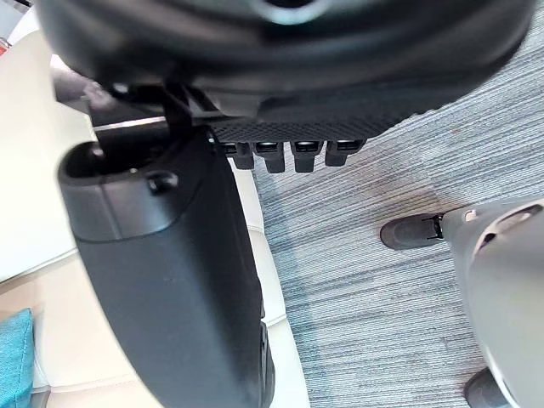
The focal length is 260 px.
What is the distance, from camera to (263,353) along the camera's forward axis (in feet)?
0.279

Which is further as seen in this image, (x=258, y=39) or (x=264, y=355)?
(x=264, y=355)

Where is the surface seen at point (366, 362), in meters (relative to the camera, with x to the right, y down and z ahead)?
(0.213, 0.370, 0.617)

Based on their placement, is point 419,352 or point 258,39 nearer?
point 258,39

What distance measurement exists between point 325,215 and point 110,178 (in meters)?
0.662

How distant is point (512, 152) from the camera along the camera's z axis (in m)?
0.541

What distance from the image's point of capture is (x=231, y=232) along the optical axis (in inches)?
2.65

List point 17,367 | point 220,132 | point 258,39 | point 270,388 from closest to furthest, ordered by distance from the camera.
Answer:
point 258,39 < point 220,132 < point 270,388 < point 17,367

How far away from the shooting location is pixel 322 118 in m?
0.061

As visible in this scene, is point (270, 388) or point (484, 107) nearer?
point (270, 388)

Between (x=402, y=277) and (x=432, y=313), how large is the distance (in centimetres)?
9.4

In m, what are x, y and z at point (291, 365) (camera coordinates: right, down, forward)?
(0.032, 0.336, 0.551)

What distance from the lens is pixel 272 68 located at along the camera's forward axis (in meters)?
0.045

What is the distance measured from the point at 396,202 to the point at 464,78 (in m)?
0.626

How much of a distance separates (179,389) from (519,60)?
0.823 metres

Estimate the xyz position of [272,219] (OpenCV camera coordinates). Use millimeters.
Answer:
(-13, 37, 740)

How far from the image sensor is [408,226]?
555mm

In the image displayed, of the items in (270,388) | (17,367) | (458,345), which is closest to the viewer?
(270,388)

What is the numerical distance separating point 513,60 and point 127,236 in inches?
32.16

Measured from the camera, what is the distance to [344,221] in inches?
26.16

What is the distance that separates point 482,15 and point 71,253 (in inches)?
20.12

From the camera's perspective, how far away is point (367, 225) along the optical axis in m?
0.643

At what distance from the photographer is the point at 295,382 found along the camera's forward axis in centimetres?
53.7
